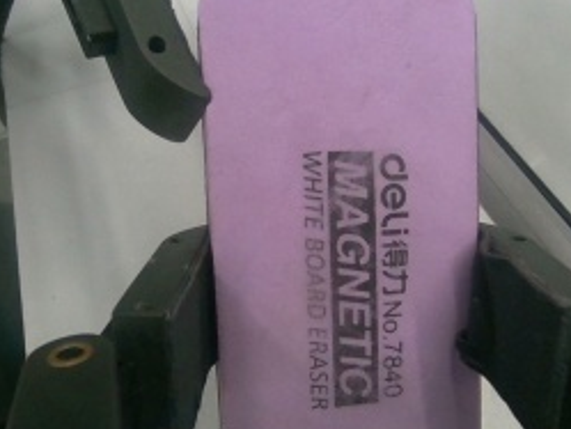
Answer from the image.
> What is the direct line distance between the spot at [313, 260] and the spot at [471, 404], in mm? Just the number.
40
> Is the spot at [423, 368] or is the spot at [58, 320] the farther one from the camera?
spot at [58, 320]
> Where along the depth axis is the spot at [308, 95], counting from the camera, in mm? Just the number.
79
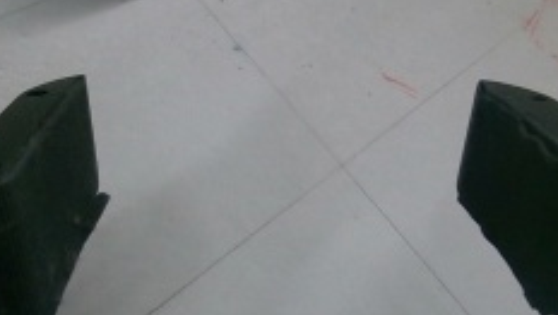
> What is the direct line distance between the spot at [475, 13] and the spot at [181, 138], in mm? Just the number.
136
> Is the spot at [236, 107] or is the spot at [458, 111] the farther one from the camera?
spot at [458, 111]
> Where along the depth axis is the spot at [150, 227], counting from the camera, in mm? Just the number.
134
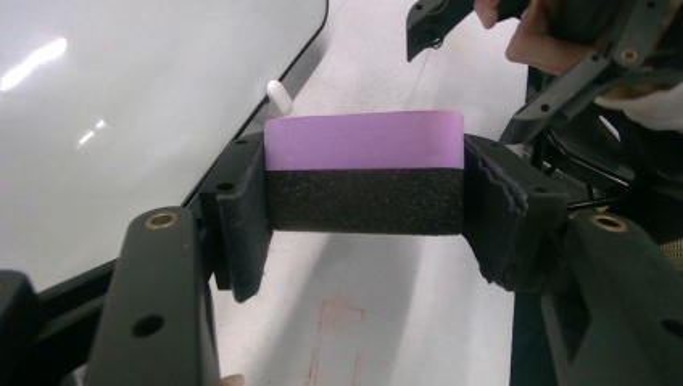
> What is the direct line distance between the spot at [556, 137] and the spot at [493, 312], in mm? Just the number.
814
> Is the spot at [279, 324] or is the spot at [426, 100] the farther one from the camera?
spot at [426, 100]
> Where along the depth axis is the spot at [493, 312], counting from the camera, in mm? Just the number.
215
